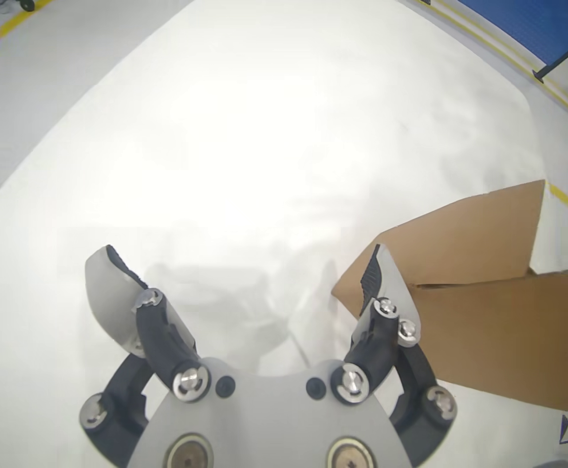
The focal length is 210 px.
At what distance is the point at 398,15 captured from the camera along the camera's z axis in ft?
1.10

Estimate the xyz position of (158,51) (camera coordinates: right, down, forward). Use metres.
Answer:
(-0.111, -0.184, 0.197)

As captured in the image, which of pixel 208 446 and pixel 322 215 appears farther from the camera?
pixel 322 215

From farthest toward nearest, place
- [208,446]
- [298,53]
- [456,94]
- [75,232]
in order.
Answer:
[456,94] → [298,53] → [75,232] → [208,446]

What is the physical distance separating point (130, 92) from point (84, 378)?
0.22 m

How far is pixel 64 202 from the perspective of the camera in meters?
0.14

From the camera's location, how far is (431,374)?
7.3 cm

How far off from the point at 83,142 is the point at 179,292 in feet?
0.46

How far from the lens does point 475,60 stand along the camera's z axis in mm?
358

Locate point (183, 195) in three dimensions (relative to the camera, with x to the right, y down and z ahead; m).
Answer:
(-0.069, -0.033, 0.164)

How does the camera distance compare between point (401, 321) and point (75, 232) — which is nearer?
point (401, 321)

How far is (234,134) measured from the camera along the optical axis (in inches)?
7.47

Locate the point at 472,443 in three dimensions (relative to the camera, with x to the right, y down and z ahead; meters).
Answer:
(0.178, 0.182, 0.160)

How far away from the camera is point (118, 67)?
0.18m

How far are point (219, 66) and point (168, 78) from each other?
0.05 meters

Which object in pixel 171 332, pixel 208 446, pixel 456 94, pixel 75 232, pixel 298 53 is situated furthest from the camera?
pixel 456 94

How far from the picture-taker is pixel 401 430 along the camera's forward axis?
0.06 m

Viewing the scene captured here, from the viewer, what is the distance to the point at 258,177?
0.600 ft

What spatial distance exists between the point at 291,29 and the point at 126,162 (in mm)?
263

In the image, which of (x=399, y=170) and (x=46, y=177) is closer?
(x=46, y=177)

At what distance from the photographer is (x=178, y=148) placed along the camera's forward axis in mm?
173

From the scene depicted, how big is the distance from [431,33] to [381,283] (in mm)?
528

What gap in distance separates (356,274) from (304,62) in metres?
0.25
